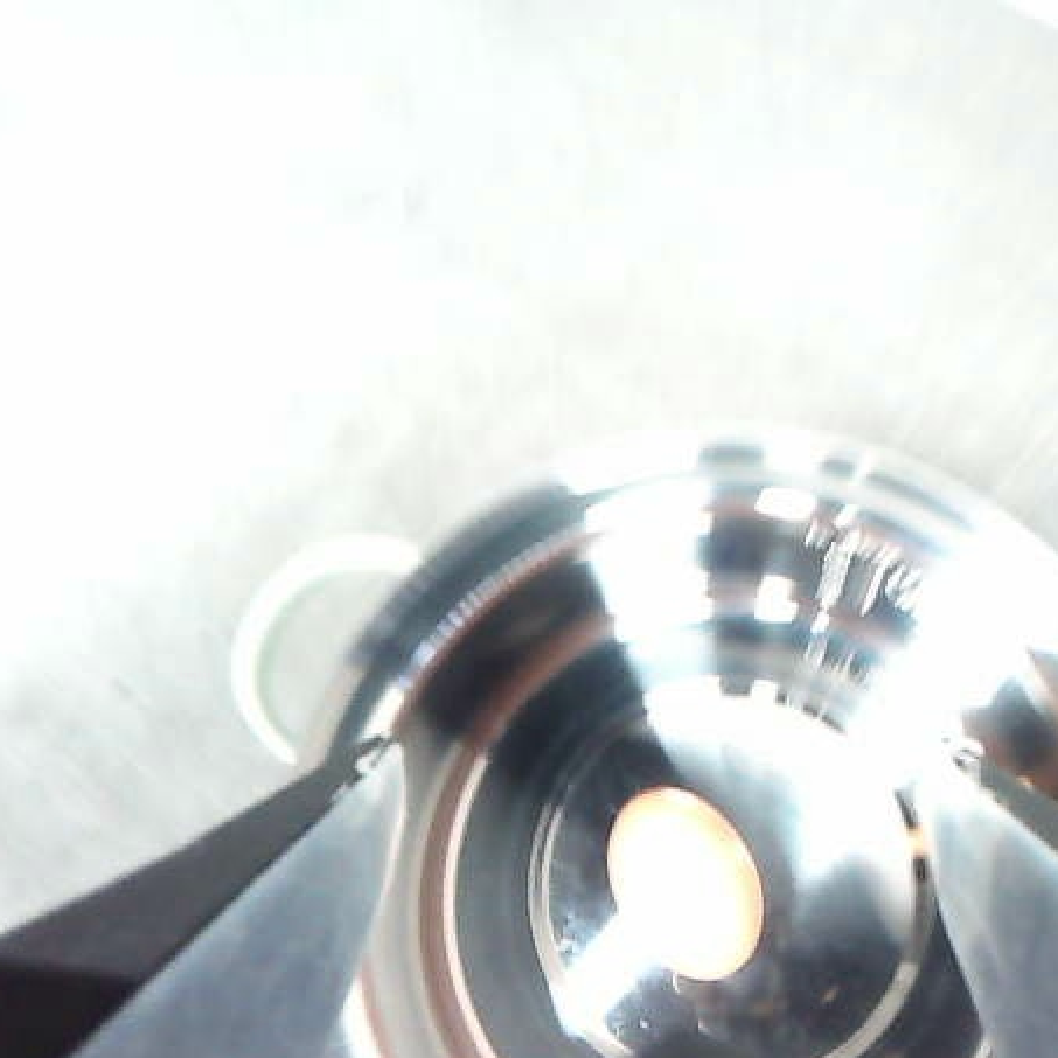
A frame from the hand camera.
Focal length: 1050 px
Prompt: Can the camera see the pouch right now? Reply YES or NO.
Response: NO

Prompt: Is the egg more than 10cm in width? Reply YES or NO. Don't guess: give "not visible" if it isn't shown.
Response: NO

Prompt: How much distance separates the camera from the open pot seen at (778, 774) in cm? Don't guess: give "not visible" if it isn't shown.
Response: 36.9cm, roughly.

